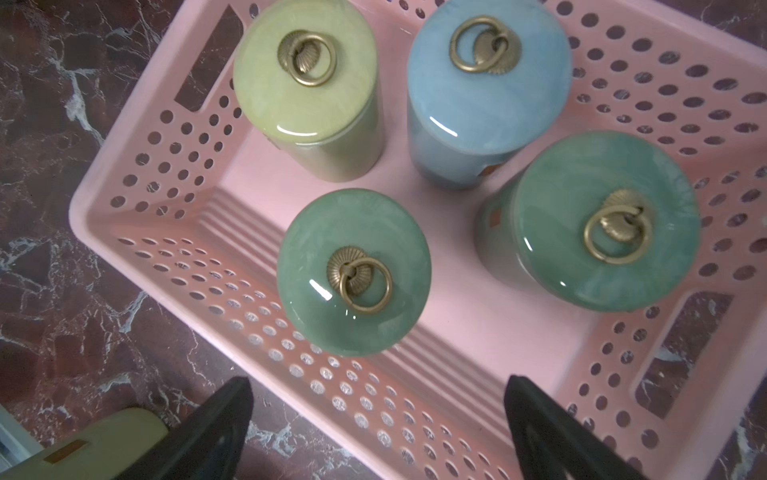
To keep away from the blue canister at (488, 62), should the gripper head left or head right?

left

i need to know: does the green canister at (589, 227) go farther from the camera or closer to the camera when it's moved to the pink basket at (408, 405)?

farther

Would a person carrying the pink basket at (408, 405) over to the green canister at (589, 227) have to move it toward the right or the left side of the photo?

right

Is the blue canister at (488, 62) closer to the camera or farther from it than the pink basket at (408, 405)?

closer

To drag the green canister at (589, 227) across to the blue canister at (488, 62), does it go up or down in the image?

up

Down or up in the image: which way moves the gripper toward the pink basket at (408, 405)?

down

